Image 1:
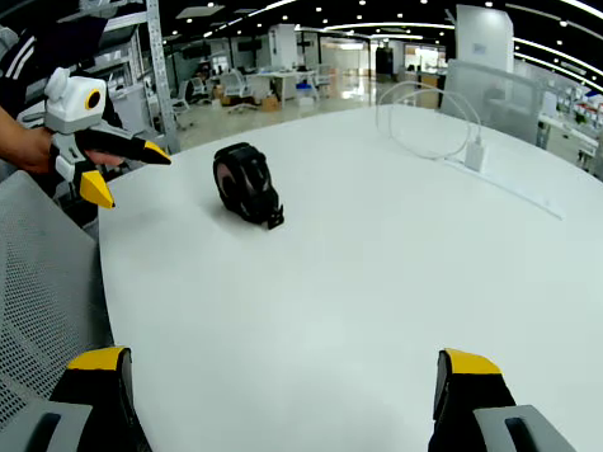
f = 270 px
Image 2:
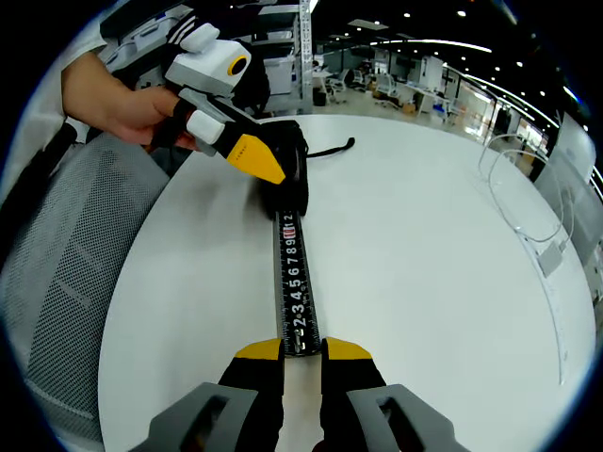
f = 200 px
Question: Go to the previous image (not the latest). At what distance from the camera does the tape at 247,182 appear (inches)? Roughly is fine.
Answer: Roughly 11 in from the viewpoint.

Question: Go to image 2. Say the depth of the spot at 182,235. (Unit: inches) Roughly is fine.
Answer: 8 in or so.

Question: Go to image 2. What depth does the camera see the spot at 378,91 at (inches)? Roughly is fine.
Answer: Close to 134 in.

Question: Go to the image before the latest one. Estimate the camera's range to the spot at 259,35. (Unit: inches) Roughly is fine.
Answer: Looks like 184 in.

